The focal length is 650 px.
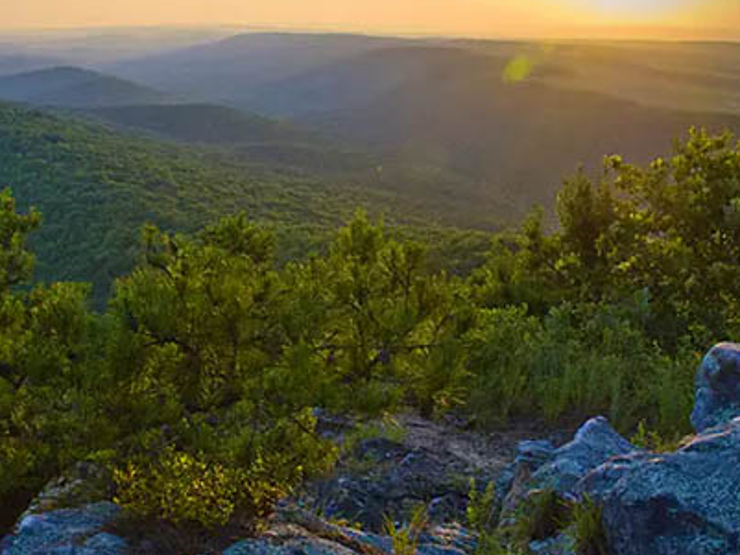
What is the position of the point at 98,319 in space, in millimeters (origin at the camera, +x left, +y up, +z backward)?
(1680, -266, -3774)

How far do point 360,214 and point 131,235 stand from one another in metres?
59.1

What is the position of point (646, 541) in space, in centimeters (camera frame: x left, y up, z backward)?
(-159, -158, -437)

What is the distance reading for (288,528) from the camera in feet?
13.2

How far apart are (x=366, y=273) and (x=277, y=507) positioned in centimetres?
163

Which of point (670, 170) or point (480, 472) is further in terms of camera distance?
point (670, 170)

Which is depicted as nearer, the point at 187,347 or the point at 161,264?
the point at 187,347

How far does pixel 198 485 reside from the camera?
3594 mm

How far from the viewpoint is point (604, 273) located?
43.6 ft

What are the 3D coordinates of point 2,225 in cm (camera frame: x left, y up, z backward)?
(803, 114, -1289)

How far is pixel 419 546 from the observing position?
438cm

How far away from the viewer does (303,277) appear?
14.5 feet

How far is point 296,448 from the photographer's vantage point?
151 inches

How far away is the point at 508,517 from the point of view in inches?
211

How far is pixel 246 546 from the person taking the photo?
144 inches

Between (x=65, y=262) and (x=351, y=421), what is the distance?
2219 inches

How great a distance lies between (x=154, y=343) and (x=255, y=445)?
0.85m

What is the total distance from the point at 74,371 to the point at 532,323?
7.05 meters

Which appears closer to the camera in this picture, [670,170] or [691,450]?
[691,450]

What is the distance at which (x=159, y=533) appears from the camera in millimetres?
3579

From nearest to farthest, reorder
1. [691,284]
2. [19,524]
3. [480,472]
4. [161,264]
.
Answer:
[19,524] → [161,264] → [480,472] → [691,284]

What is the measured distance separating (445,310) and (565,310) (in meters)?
6.65

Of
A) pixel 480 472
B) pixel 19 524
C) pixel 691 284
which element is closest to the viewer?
pixel 19 524
